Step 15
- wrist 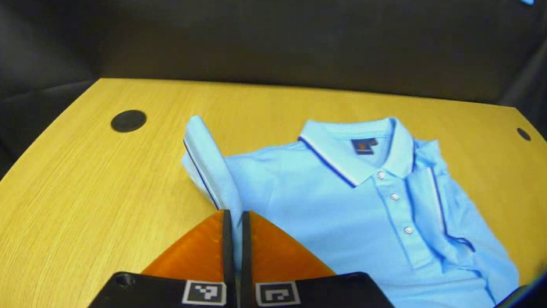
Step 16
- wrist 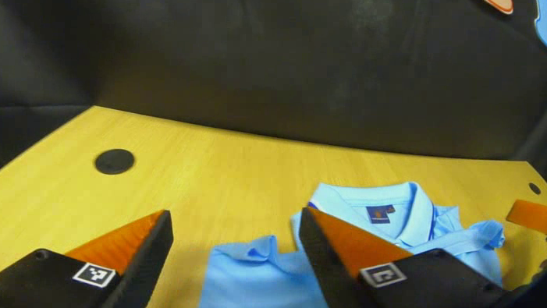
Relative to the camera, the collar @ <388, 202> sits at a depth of 28cm.
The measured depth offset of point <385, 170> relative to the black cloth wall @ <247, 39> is 9cm.
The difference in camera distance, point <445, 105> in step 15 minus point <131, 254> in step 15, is 27cm.
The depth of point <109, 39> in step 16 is 25cm.
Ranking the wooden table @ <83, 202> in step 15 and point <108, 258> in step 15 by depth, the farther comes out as the wooden table @ <83, 202> in step 15.
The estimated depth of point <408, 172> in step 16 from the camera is 36cm.
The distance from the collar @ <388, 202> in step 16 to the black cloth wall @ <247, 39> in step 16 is 28cm.
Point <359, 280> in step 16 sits 8cm from the camera.
